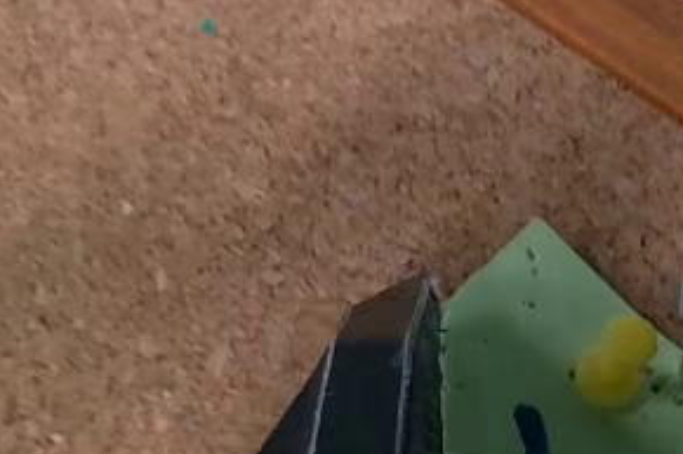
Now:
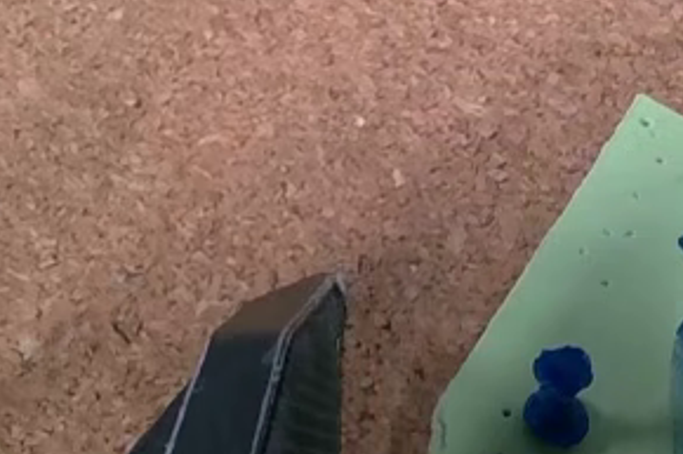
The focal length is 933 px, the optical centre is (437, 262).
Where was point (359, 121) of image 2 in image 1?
[125, 208]
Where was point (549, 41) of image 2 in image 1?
[347, 110]
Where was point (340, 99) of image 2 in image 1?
[107, 180]
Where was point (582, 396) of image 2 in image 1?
out of view
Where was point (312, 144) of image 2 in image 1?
[69, 236]
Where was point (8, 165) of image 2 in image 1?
out of view
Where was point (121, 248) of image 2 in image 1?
out of view
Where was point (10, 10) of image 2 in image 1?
out of view
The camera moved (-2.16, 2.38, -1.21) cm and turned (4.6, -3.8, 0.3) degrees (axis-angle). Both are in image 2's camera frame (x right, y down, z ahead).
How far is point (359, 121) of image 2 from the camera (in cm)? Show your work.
Same point in image 1: (125, 208)
Lens distortion: small
With the camera's turn undone = (125, 208) rotated by (-4.6, 3.8, -0.3) degrees = (193, 285)
Disparity in x = 193 - 359 = -166 px
Pixels from centre = 193 - 437 = -244 px
Depth = (focal length * move right - pixels from centre * move ahead) / disparity = (933 * (-2.16) - (-244) * (-1.21)) / (-166) = (-2015.28 - 295.24) / (-166) = -2310.52 / (-166) = 13.9 cm
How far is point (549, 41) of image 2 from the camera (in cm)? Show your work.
Same point in image 1: (347, 110)
Lens distortion: small
With the camera's turn undone = (347, 110) rotated by (-4.6, 3.8, -0.3) degrees = (409, 187)
Disparity in y = 187 - 41 = 146 px
Pixels from centre = 187 - 262 = -75 px
Depth = (focal length * move down - pixels from centre * move ahead) / disparity = (933 * 2.38 - (-75) * (-1.21)) / 146 = (2220.54 - 90.75) / 146 = 2129.79 / 146 = 14.6 cm
